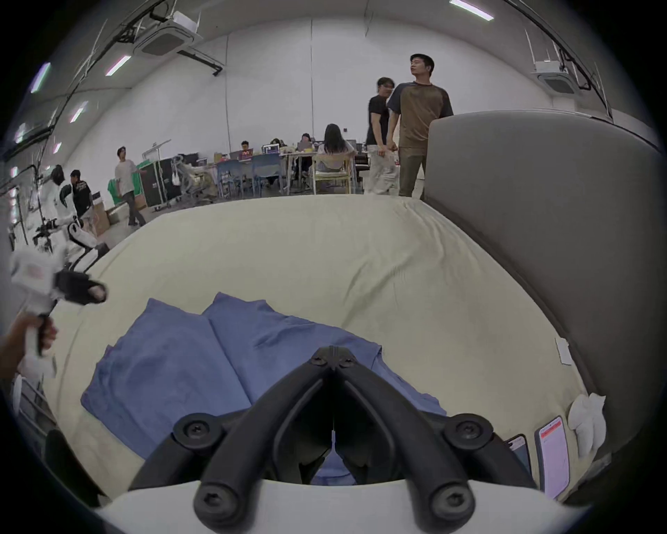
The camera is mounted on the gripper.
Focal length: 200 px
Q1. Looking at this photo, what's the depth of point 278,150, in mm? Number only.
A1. 3349

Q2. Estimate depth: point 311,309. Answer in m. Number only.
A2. 0.385

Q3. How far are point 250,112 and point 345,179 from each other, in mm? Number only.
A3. 4383

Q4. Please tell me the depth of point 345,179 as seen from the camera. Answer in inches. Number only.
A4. 110.6

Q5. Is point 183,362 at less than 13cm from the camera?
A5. No

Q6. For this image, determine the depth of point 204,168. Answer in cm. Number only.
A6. 324.2

